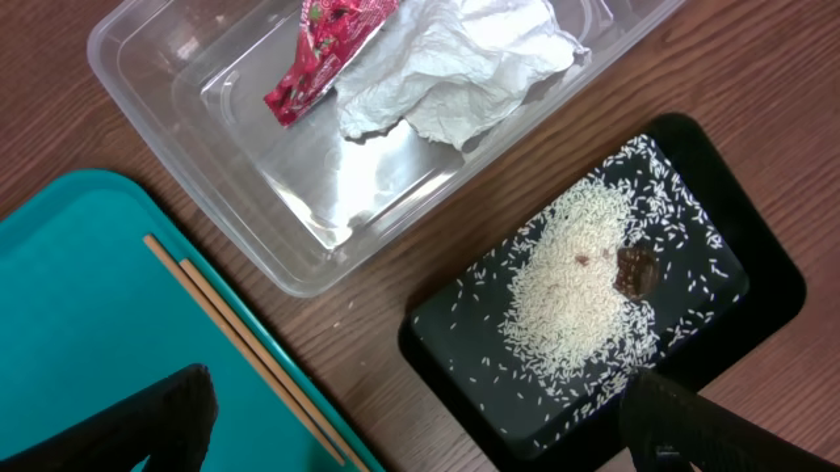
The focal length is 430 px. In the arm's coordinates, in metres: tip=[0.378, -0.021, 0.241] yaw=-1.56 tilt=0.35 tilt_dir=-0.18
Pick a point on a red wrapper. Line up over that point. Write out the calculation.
Red wrapper: at (339, 21)
Going straight down, the gripper lands at: (396, 251)
Gap right in the picture ~ -0.039 m
Gap up in the picture ~ 0.161 m
Picture right, in the arm's axes = (cos(yaw), sin(yaw)) = (cos(-1.56), sin(-1.56)) = (0.011, -1.000)
Picture up, in the arm's axes = (-sin(yaw), cos(yaw)) = (1.000, 0.011)
Move = gap right * picture right + gap up * picture up = -0.039 * (0.011, -1.000) + 0.161 * (1.000, 0.011) = (0.161, 0.041) m
Goal = tip + move = (0.378, -0.021) + (0.161, 0.041) = (0.539, 0.020) m
Length of the move = sqrt(0.161**2 + 0.041**2) = 0.166 m
Already lined up (within 0.02 m)? 0.166 >= 0.02, so no
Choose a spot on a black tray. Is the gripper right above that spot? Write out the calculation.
Black tray: at (765, 283)
Going straight down, the gripper lands at: (396, 251)
Gap right in the picture ~ 0.303 m
Gap up in the picture ~ -0.025 m
Picture right, in the arm's axes = (cos(yaw), sin(yaw)) = (cos(-1.56), sin(-1.56)) = (0.011, -1.000)
Picture up, in the arm's axes = (-sin(yaw), cos(yaw)) = (1.000, 0.011)
Move = gap right * picture right + gap up * picture up = 0.303 * (0.011, -1.000) + (-0.025) * (1.000, 0.011) = (-0.022, -0.303) m
Goal = tip + move = (0.378, -0.021) + (-0.022, -0.303) = (0.356, -0.324) m
Length of the move = sqrt((-0.022)**2 + (-0.303)**2) = 0.304 m
Lined up (within 0.02 m)? 0.304 >= 0.02, so no
